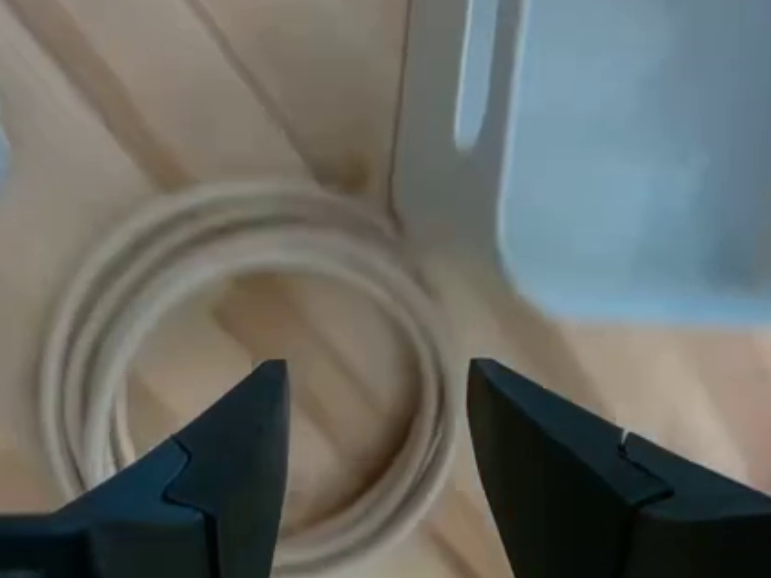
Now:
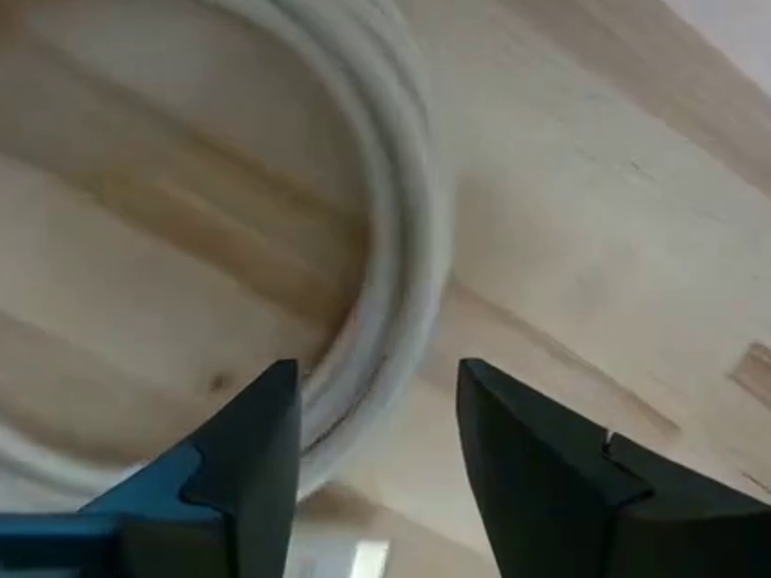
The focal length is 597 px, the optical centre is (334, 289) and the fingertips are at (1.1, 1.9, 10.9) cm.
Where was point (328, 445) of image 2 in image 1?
[345, 559]
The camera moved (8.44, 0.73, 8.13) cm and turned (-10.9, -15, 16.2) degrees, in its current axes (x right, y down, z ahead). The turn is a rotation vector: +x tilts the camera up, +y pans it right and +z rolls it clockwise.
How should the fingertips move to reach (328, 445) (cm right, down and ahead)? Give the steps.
In image 1: (345, 559)
Lens distortion: small
Without the rotation = (345, 559) rotated by (10.9, 15, -16.2) degrees = (558, 408)
Shift in x = 558 - 328 = 230 px
Pixels from centre = 558 - 334 = 224 px
Depth = (focal length × move right - pixels from centre × move ahead) / shift = (597 × 8.44 - 224 × 8.13) / 230 = (5038.68 - 1821.12) / 230 = 3217.56 / 230 = 14.0 cm
Right of the camera = (x - centre x) × depth / focal length = (328 - 334) × 14.0 / 597 = -0.1 cm
Down from the camera = (y - centre y) × depth / focal length = (445 - 289) × 14.0 / 597 = 3.7 cm
From the fingertips = (right, down, depth) - fingertips = (-0.1, 3.7, 14.0) - (1.1, 1.9, 10.9) = (-1.2, 1.8, 3.1) cm
If I closed now, would that point be between the fingertips? no
